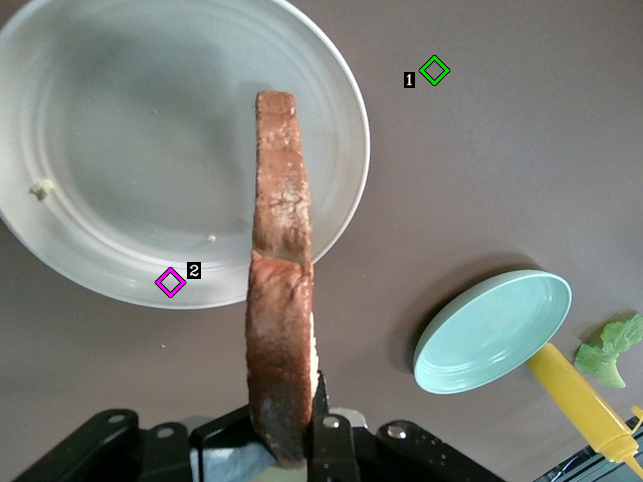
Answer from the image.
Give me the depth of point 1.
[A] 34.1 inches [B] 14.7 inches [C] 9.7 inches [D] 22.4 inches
C
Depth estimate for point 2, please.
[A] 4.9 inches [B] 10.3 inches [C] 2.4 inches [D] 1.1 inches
B
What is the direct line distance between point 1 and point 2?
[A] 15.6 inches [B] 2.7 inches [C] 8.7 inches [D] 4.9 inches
C
